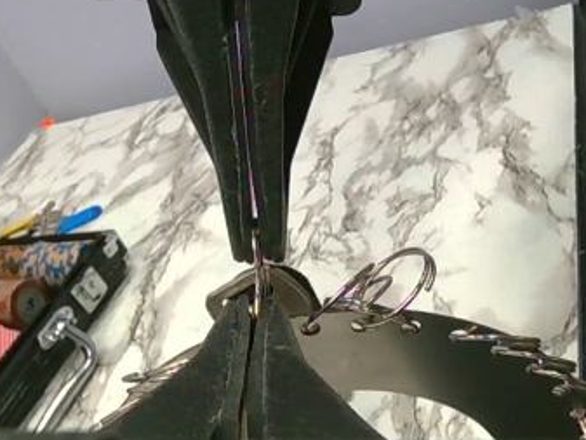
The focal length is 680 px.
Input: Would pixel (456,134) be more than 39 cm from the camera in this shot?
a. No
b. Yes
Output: b
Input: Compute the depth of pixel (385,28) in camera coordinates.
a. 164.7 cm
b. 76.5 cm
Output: b
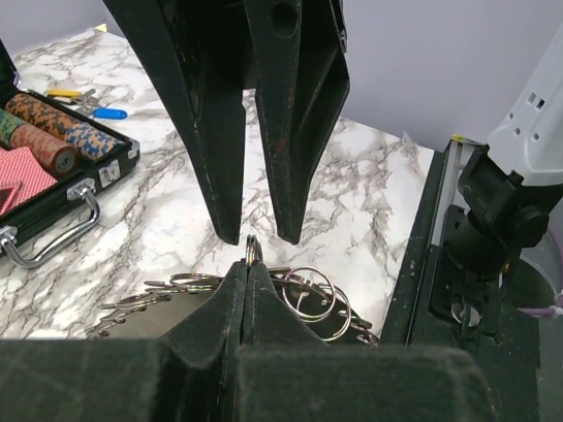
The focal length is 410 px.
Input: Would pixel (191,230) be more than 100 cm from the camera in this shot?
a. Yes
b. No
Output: b
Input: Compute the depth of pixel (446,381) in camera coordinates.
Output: 3.2 cm
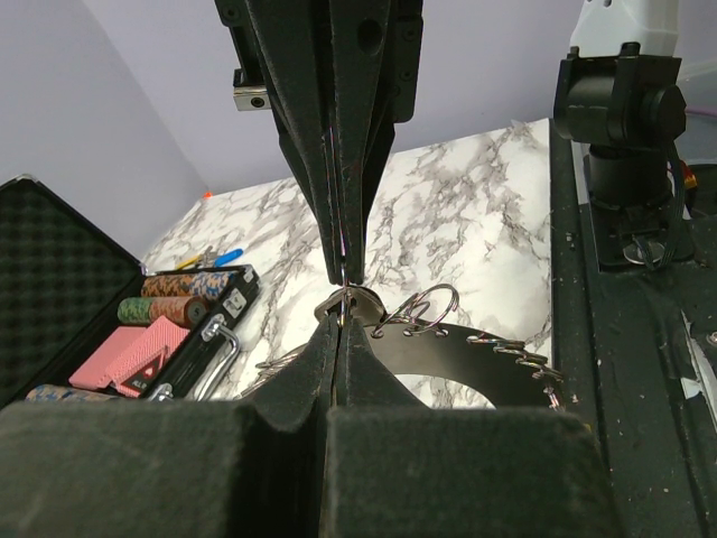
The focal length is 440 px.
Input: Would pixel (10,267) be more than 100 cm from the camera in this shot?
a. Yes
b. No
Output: b
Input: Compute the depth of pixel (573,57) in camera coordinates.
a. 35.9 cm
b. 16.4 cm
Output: a
